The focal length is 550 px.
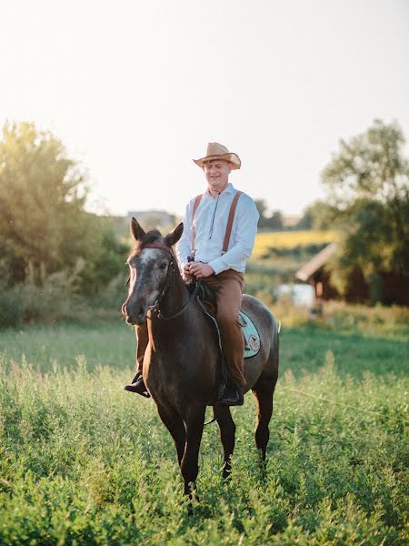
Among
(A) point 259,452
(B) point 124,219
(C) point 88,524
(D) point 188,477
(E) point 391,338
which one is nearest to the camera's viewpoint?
(C) point 88,524

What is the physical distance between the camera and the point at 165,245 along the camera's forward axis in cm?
479

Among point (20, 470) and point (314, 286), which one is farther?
point (314, 286)

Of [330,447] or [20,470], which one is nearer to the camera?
[20,470]

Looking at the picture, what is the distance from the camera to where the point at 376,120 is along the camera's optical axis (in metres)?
35.9

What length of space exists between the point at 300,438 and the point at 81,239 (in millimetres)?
14302

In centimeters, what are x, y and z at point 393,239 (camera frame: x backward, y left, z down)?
(-3316, -1144, -201)

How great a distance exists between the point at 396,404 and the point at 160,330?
5309 millimetres

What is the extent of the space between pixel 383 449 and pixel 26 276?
14052 millimetres

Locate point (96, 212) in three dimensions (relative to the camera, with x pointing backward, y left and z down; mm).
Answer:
(-21266, 4189, -2351)

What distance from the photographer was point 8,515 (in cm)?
405

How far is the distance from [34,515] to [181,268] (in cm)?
269

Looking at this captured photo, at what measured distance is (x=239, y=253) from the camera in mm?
5516

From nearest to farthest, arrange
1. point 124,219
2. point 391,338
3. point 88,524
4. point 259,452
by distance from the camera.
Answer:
point 88,524, point 259,452, point 391,338, point 124,219

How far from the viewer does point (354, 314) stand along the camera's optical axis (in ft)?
101

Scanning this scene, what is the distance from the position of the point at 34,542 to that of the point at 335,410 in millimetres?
5882

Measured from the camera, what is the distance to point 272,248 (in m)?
68.6

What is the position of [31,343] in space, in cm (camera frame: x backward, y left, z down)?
(-1208, 383, 156)

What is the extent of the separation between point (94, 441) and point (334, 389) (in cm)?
527

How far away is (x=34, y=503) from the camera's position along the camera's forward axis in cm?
447

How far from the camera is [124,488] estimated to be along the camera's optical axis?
484cm

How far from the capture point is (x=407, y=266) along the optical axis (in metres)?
32.8

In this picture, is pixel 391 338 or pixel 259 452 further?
pixel 391 338
